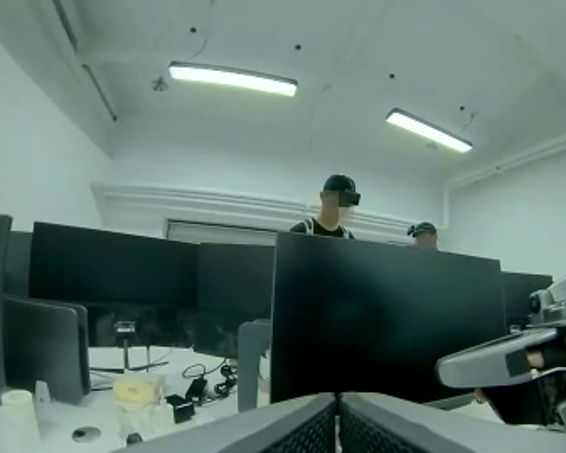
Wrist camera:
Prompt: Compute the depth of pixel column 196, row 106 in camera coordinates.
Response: Roughly 333.5 centimetres

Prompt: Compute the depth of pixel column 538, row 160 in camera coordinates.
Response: Roughly 223.9 centimetres

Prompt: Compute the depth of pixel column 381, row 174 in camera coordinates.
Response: Roughly 369.2 centimetres

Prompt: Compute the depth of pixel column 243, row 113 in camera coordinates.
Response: Roughly 341.8 centimetres

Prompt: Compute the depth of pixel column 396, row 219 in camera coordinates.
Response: Roughly 349.3 centimetres

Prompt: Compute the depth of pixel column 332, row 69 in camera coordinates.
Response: Roughly 265.8 centimetres

